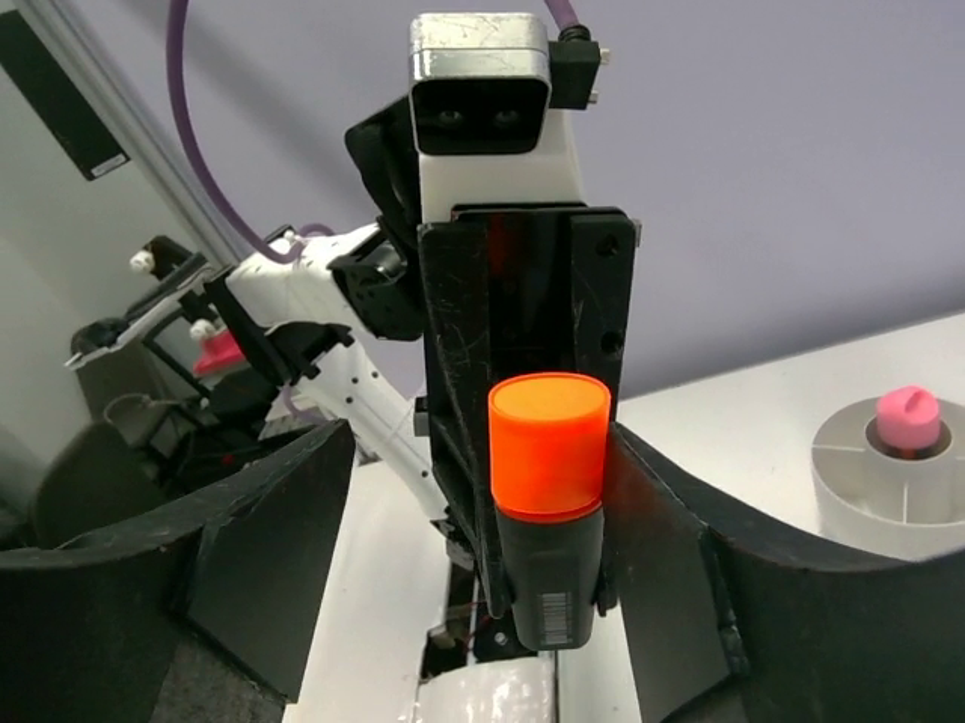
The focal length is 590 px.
If you want to line up with the orange-capped marker located at <548, 417>, is it a left or a right move?
=> right
